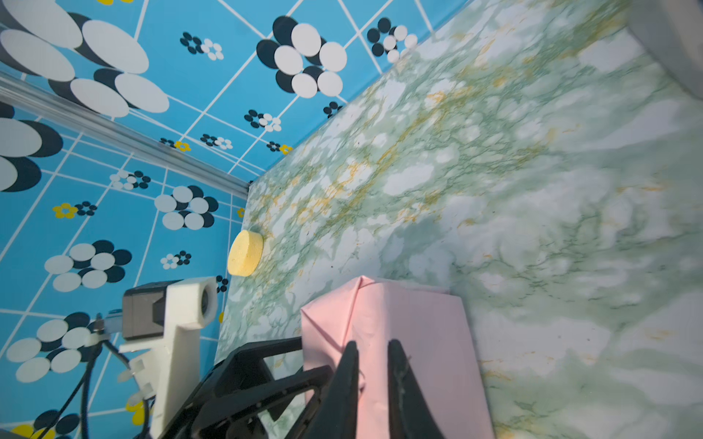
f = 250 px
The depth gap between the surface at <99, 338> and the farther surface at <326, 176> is 33.3cm.
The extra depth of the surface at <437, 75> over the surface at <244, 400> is 23.4cm.
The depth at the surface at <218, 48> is 47.5cm.
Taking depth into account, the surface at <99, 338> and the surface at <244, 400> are 11.1cm apart.
